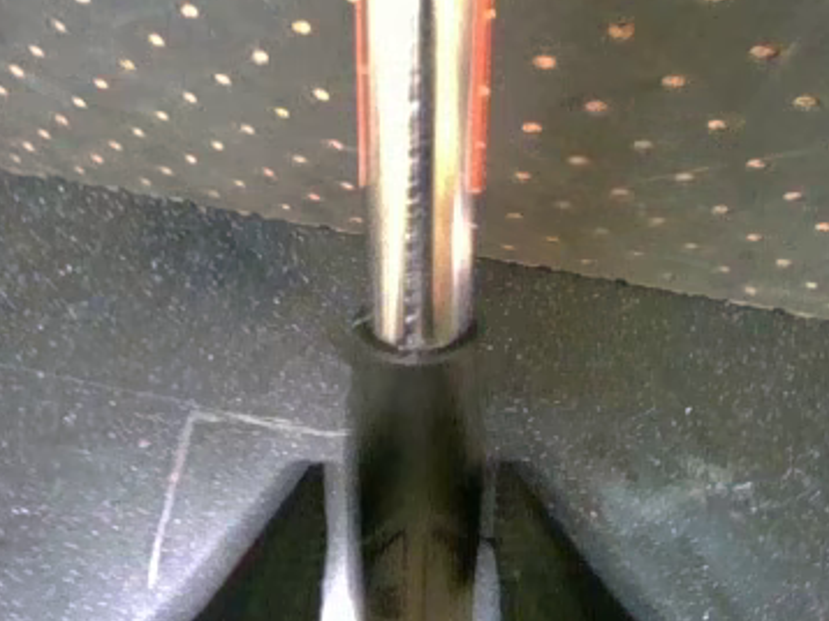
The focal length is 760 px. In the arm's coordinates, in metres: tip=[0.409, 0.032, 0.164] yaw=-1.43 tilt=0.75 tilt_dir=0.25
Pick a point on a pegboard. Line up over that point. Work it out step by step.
Pegboard: at (820, 117)
Spot straight below the gripper: (410, 472)
Error right in the picture: about 0.076 m
Error up in the picture: about 0.067 m
Picture right, in the arm's axes = (cos(yaw), sin(yaw)) = (cos(-1.43), sin(-1.43)) = (0.140, -0.990)
Picture up, in the arm's axes = (-sin(yaw), cos(yaw)) = (0.990, 0.140)
Move = error right * picture right + error up * picture up = 0.076 * (0.140, -0.990) + 0.067 * (0.990, 0.140) = (0.077, -0.066) m
Goal = tip + move = (0.409, 0.032) + (0.077, -0.066) = (0.486, -0.034) m
Distance to move = sqrt(0.077^2 + (-0.066)^2) = 0.101 m
Lined up to begin with (within 0.02 m)? 0.101 >= 0.02, so no
